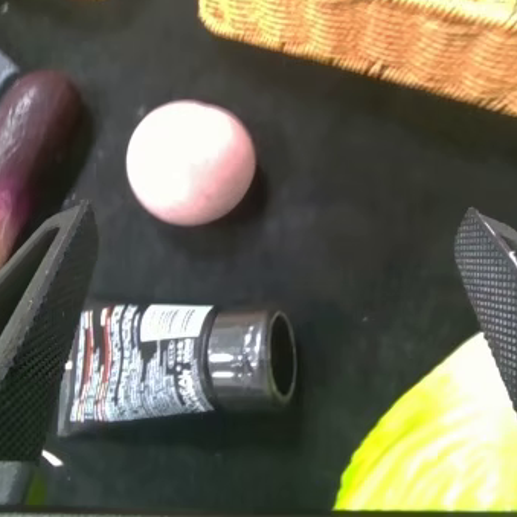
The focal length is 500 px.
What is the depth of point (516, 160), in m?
0.255
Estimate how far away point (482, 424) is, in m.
0.176
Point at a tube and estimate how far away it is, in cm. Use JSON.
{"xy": [166, 359], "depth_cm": 23.0}
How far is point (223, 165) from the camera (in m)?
0.252
